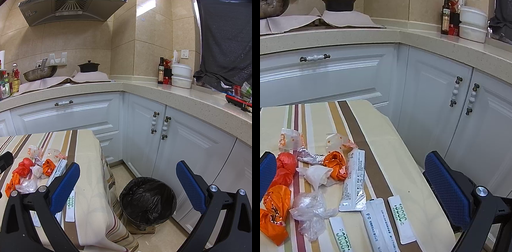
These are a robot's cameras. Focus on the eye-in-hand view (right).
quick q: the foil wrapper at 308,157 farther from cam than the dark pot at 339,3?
No.
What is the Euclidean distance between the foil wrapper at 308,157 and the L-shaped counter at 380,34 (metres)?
0.595 m.
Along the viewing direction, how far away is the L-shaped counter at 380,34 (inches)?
27.4 in.
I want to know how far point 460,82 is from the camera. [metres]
0.607 m.
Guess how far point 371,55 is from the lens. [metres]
0.748 m.
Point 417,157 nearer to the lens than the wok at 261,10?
No.
